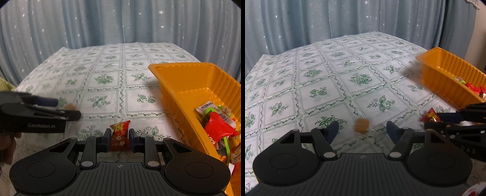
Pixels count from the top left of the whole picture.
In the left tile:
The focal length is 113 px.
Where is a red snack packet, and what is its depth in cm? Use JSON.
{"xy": [120, 135], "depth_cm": 13.2}
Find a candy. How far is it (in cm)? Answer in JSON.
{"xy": [70, 106], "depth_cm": 22.0}
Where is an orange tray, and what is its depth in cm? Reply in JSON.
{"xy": [180, 66], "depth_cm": 20.9}
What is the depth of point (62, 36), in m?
0.613
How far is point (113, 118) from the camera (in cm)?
20.1
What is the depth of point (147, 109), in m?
0.208
